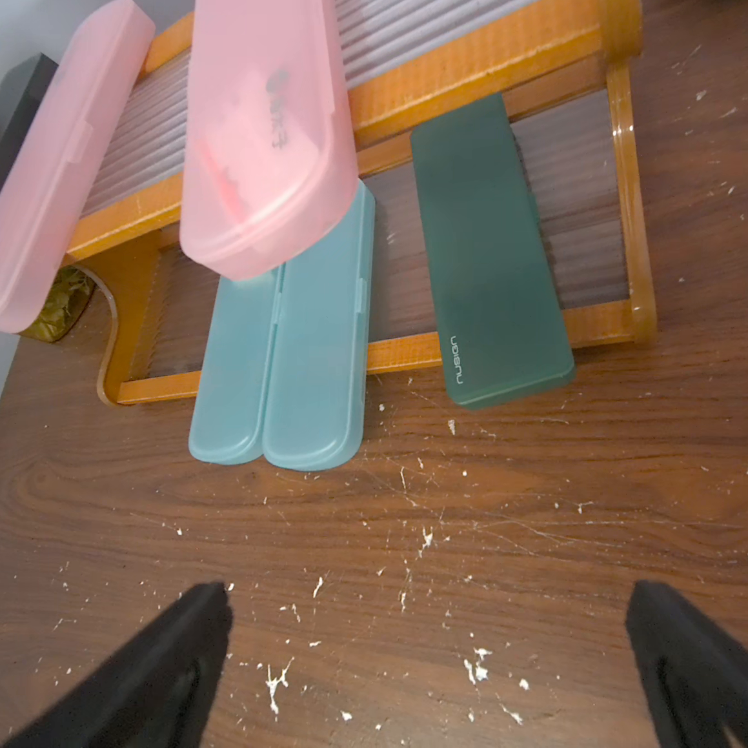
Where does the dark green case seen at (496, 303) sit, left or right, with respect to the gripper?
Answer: It's right for the dark green case seen at (496, 303).
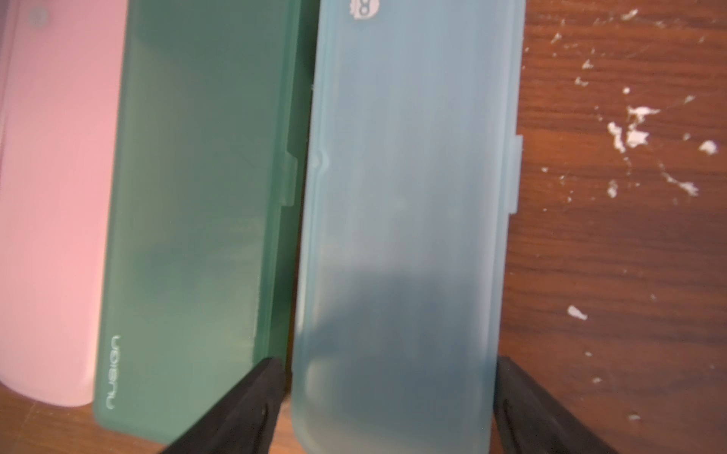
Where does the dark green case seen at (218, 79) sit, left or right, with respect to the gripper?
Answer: It's left for the dark green case seen at (218, 79).
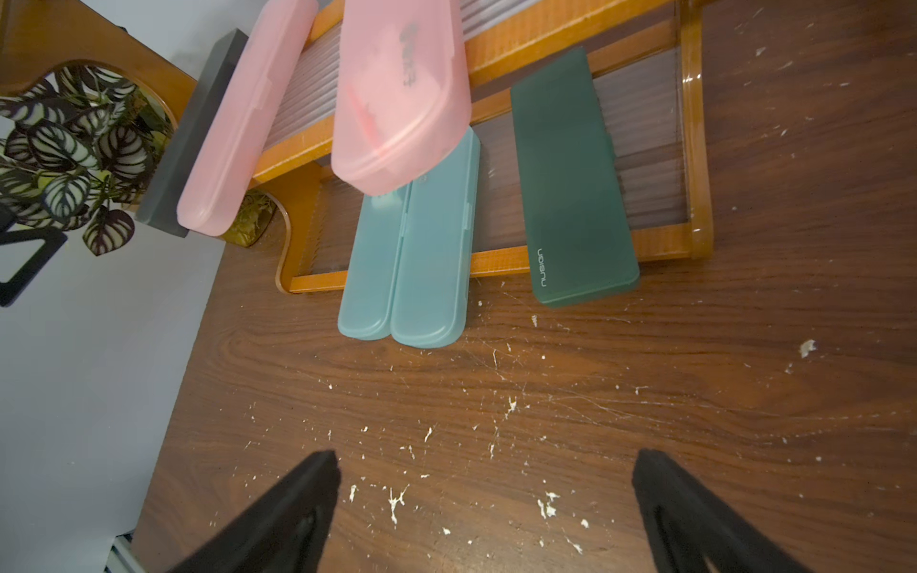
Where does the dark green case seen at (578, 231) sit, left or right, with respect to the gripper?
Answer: It's right for the dark green case seen at (578, 231).
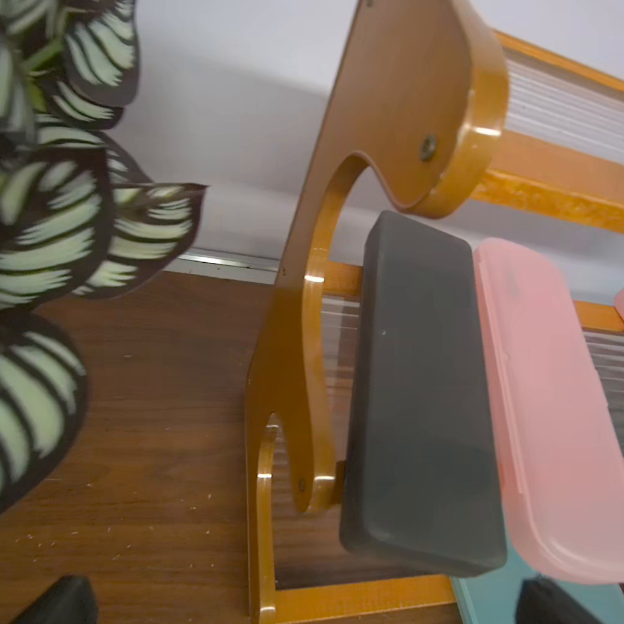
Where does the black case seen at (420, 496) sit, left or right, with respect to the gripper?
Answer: It's right for the black case seen at (420, 496).
